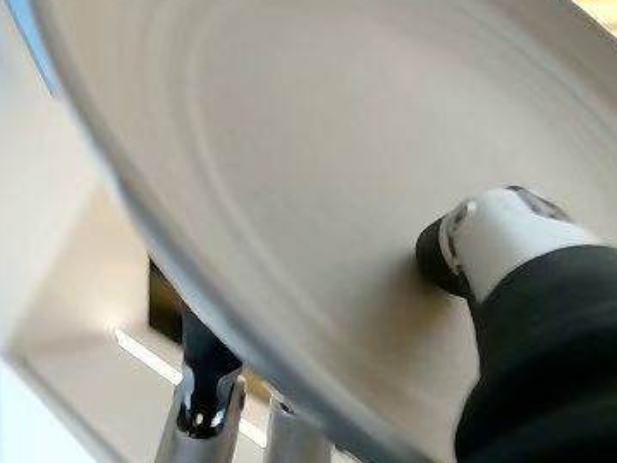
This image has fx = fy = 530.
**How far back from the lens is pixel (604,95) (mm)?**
~181 mm

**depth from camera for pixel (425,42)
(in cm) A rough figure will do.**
~18 cm

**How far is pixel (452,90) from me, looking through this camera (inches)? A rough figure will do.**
~7 in

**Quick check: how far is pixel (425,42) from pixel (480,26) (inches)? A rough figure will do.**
~1 in

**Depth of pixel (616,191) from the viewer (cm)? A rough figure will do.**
~17 cm

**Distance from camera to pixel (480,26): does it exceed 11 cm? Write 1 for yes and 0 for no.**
1

